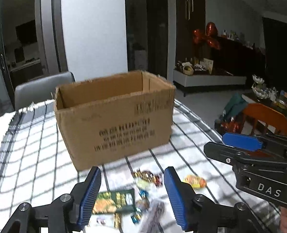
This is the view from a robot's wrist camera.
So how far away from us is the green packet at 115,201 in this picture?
22.3 cm
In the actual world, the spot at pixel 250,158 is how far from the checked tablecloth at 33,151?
47.0 cm
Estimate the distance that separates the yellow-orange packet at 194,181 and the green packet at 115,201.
15.3 cm
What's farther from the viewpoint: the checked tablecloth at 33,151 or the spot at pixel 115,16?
The spot at pixel 115,16
